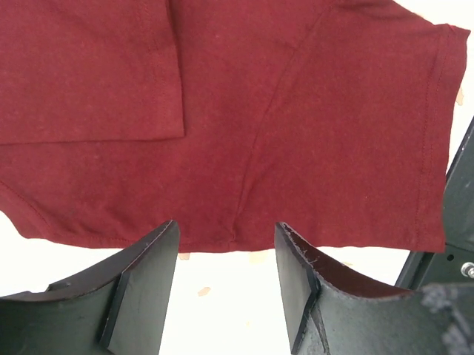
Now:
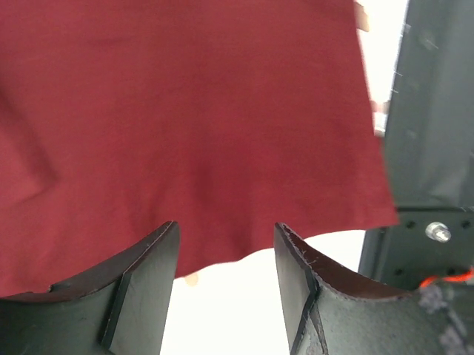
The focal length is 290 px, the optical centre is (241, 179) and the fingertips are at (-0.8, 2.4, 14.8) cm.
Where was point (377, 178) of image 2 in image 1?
[434, 211]
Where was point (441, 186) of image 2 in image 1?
out of view
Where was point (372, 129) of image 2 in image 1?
[440, 172]
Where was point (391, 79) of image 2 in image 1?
[461, 139]
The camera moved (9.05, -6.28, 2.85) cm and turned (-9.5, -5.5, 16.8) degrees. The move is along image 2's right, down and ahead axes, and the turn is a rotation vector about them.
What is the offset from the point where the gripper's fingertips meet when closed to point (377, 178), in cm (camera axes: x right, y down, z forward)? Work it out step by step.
Match in image 1: (434, 211)
Lens distortion: small
Corrected for the turn = (434, 211) rotated by (9.5, 5.5, -16.8) degrees = (473, 98)
Parallax in x = 473 − 377 = 96 px
Pixels from centre = 473 − 241 = 232 px
Depth = (focal length × move right − pixels from centre × move ahead) / parallax = (290 × 9.05 − 232 × 2.85) / 96 = (2624.5 − 661.2) / 96 = 1963.3 / 96 = 20.5 cm
Right of the camera = (x − centre x) × depth / focal length = (377 − 241) × 20.5 / 290 = 9.6 cm
Down from the camera = (y − centre y) × depth / focal length = (178 − 179) × 20.5 / 290 = -0.1 cm
Offset = (right, down, depth) − fingertips = (9.6, -0.1, 20.5) − (-0.8, 2.4, 14.8) = (10.4, -2.5, 5.7) cm
Between the fingers? no
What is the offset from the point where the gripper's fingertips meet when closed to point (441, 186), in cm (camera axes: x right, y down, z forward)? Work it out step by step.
Match in image 1: out of view, so can't triangulate
Depth ≈ 20.1 cm
Right of the camera ≈ 14.1 cm
Down from the camera ≈ 0.5 cm
Offset = (right, down, depth) − fingertips = (14.1, 0.5, 20.1) − (-0.8, 2.4, 14.8) = (14.9, -1.9, 5.3) cm
Between the fingers? no
